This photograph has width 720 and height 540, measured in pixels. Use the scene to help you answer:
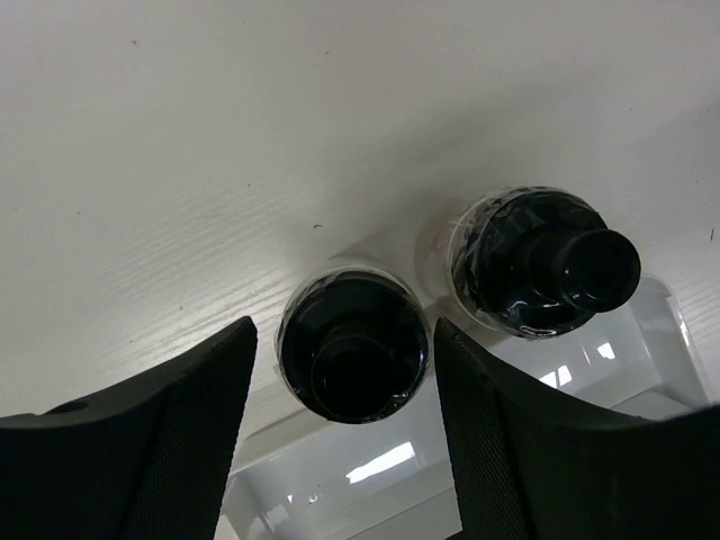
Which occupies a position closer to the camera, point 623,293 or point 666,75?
point 623,293

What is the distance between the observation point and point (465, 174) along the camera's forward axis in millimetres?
265

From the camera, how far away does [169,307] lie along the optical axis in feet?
0.873

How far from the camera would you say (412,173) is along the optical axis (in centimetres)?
26.4

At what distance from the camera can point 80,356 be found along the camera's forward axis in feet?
0.876

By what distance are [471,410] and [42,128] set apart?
28.9 centimetres

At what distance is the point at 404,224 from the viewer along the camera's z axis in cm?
26.6

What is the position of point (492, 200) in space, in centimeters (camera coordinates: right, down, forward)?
(5.1, -2.8, 16.9)

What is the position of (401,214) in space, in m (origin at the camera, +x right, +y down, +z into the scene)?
(0.025, -0.036, 0.266)

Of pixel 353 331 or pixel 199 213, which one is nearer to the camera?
pixel 353 331

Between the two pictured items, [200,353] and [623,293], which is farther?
[623,293]

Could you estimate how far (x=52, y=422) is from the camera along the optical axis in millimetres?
63

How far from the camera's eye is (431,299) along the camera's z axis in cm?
27.0

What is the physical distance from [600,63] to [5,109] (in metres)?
0.353

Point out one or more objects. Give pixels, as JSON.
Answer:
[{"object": "clear white-filled jar", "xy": [354, 347]}]

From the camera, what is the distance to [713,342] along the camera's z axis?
0.276m

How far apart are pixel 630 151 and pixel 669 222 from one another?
1.99 inches

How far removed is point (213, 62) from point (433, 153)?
140mm
